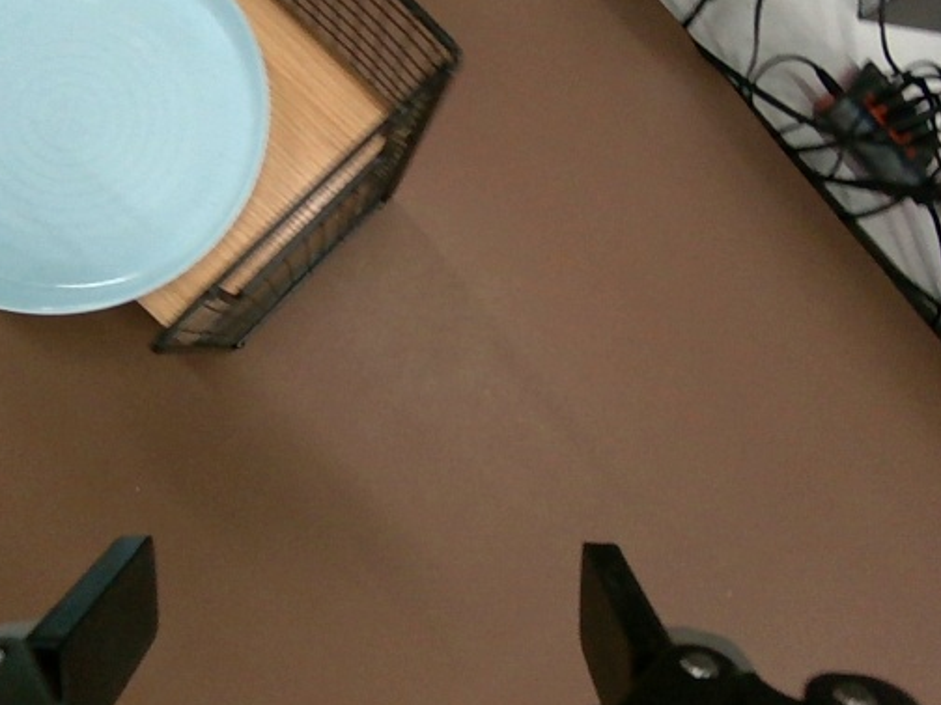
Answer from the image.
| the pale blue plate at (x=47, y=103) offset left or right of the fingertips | left 16.2 centimeters |
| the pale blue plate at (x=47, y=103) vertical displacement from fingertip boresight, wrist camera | up 12.9 centimeters |
